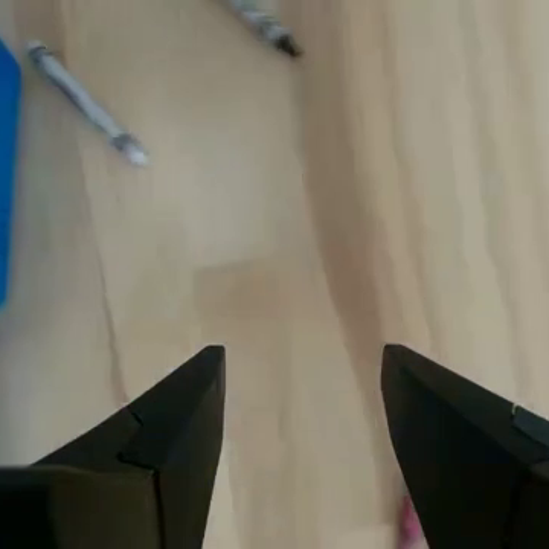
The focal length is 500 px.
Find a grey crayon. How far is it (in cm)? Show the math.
Pixel: (124, 142)
Edge pixels: (29, 45), (146, 164)
Apparent span = sqrt((146 - 29)^2 + (164 - 45)^2) = 167 px
Real span: about 8.2 cm
Depth = focal length * real span / apparent span = 500 * 8.2 / 167 = 24.6 cm
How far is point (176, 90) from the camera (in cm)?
24.8
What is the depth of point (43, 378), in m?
0.263
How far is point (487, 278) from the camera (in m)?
0.249
